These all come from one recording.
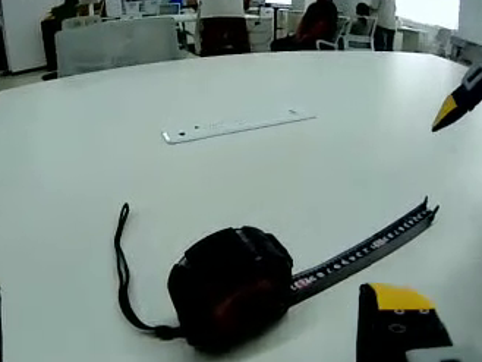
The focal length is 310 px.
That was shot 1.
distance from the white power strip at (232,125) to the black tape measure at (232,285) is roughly 0.40 m
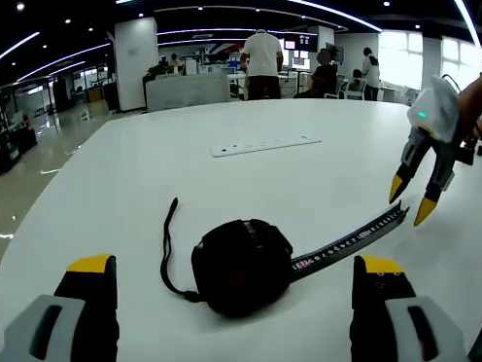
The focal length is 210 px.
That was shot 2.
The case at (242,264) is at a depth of 0.15 m.
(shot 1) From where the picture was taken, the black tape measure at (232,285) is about 0.18 m away.
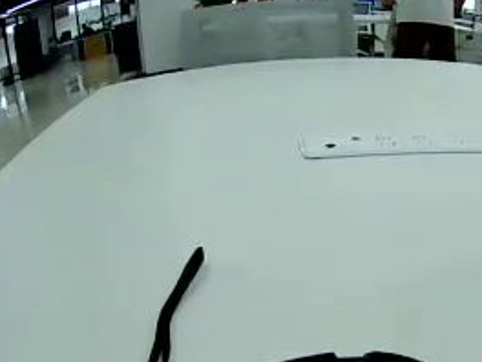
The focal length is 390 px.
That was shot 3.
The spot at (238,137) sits 0.45 m from the camera.
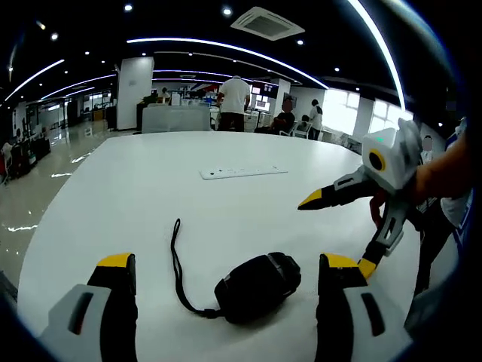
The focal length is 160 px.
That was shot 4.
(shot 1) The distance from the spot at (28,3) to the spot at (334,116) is 5.52 m.
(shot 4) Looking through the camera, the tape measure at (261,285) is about 0.11 m away.
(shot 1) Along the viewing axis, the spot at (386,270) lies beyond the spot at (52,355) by 0.10 m.
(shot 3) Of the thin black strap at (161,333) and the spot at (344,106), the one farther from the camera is the spot at (344,106).
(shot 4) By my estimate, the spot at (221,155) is 0.59 m from the camera.
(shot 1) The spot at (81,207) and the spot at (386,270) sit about 0.35 m from each other.
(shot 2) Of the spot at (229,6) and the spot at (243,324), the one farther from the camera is the spot at (229,6).
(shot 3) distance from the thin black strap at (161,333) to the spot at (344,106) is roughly 0.43 m
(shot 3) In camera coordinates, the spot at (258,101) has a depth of 0.60 m.
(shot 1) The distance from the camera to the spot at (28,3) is 3.62 m.
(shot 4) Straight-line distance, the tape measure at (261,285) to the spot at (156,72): 6.76 m.
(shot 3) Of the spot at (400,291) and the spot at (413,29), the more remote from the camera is the spot at (413,29).
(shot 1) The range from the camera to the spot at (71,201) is 0.34 m.
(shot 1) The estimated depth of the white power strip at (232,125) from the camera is 0.55 m.
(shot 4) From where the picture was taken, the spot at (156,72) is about 4.37 m away.
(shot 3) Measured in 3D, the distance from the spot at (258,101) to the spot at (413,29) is 2.38 m.
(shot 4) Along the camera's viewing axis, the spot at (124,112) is 3.84 m out.
